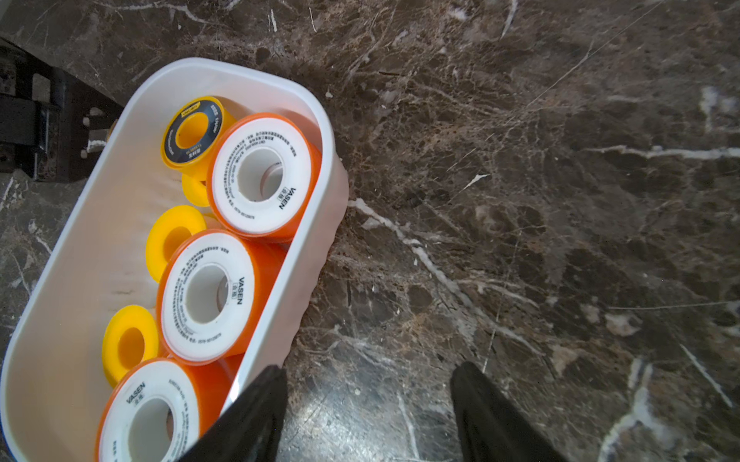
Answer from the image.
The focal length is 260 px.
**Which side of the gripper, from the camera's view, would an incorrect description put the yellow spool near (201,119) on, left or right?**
right

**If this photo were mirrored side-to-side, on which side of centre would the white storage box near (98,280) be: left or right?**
right

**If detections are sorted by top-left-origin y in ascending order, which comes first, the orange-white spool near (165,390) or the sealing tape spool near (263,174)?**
the sealing tape spool

